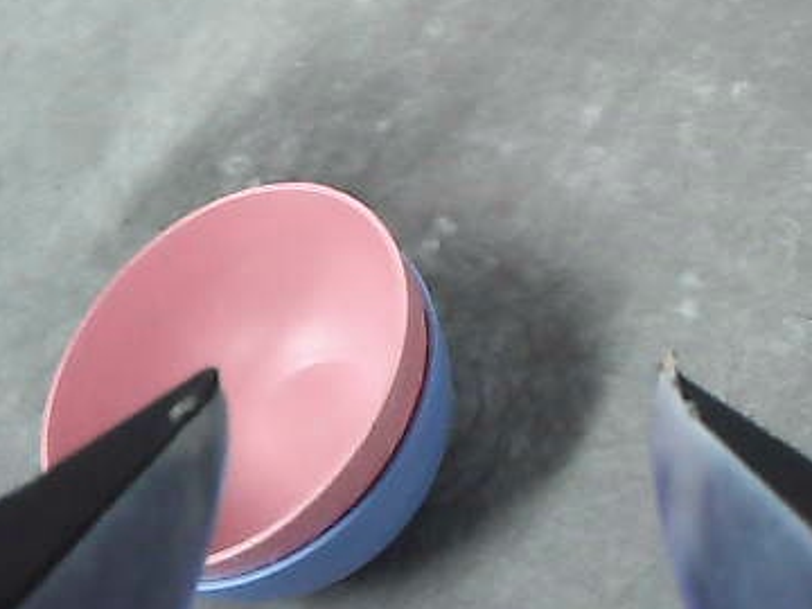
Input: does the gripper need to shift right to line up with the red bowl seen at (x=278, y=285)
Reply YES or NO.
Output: NO
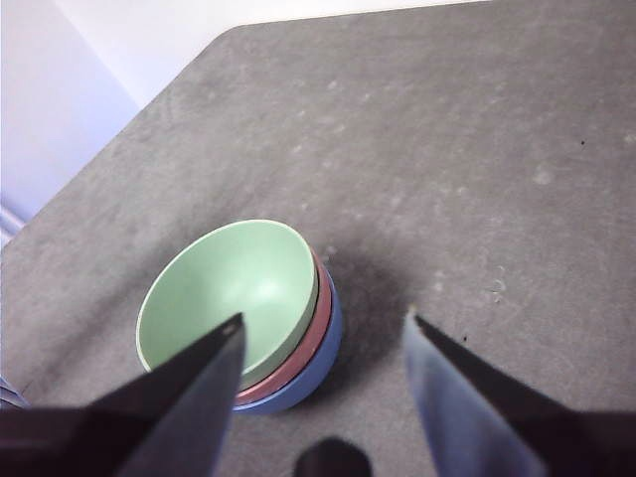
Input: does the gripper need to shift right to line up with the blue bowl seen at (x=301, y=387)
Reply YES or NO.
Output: NO
